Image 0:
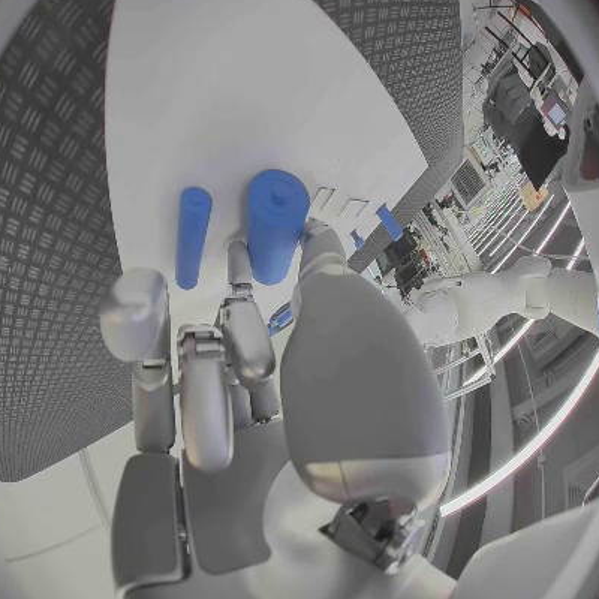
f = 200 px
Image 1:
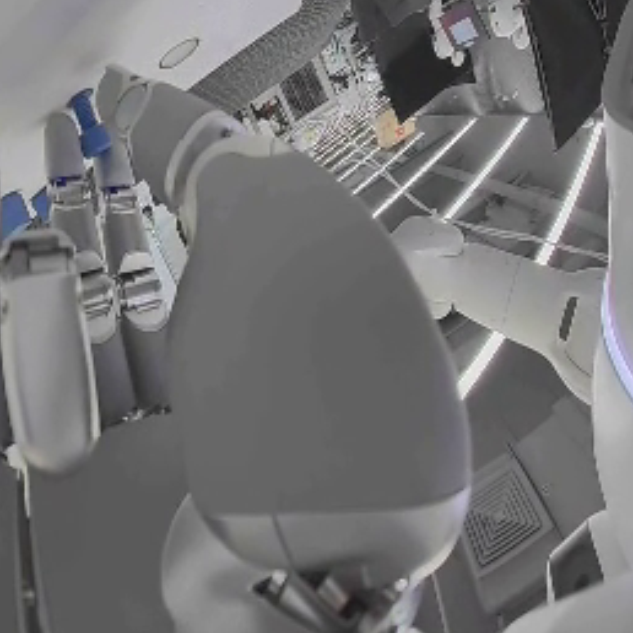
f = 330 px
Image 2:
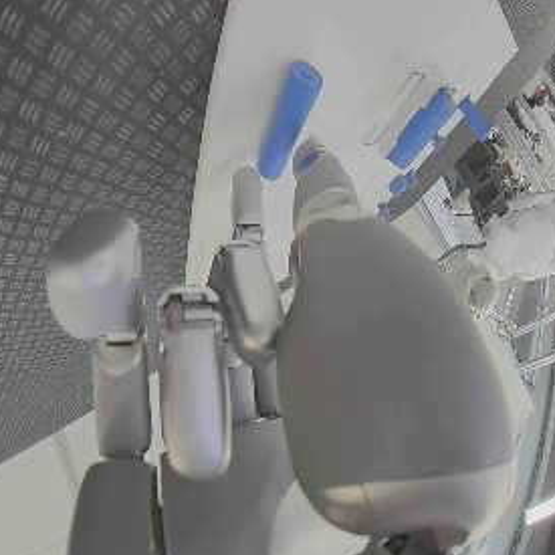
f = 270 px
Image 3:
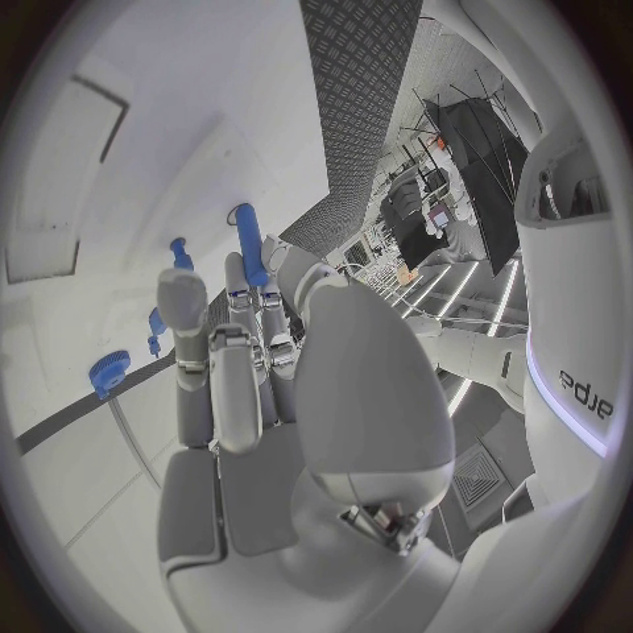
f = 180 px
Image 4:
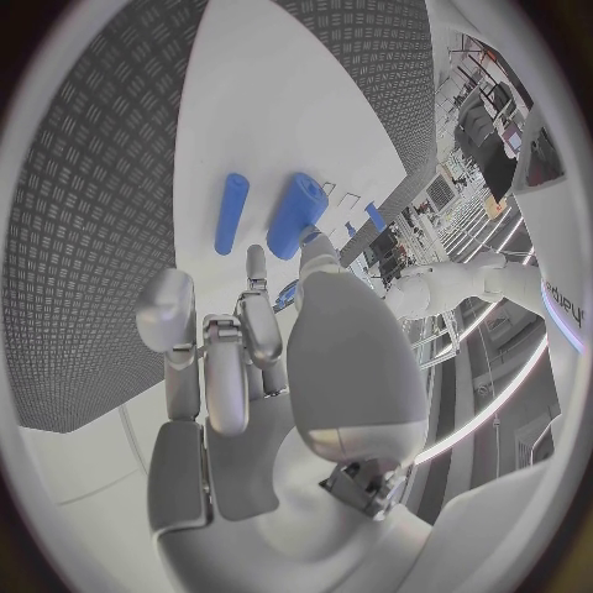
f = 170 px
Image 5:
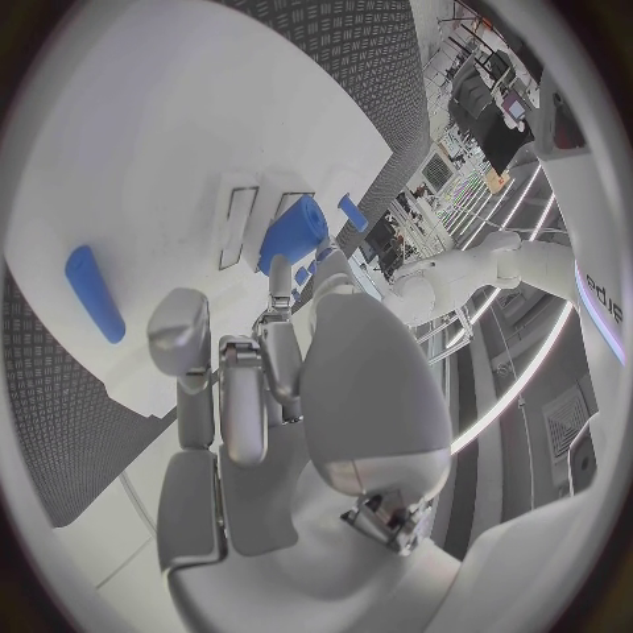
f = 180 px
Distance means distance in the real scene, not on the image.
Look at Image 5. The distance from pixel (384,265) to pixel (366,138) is 1.908 m.
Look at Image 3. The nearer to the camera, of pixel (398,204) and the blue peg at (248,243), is the blue peg at (248,243).
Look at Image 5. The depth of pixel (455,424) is 1.738 m.
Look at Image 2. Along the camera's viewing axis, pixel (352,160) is 0.205 m out.
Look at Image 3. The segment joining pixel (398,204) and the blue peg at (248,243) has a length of 2.023 m.
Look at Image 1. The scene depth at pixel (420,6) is 1.595 m.
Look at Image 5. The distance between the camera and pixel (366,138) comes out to 0.150 m.
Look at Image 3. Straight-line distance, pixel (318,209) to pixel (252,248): 0.164 m.
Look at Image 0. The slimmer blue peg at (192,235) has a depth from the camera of 0.081 m.
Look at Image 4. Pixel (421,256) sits 1.144 m from the camera.
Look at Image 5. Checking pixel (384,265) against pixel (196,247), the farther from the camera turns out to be pixel (384,265).
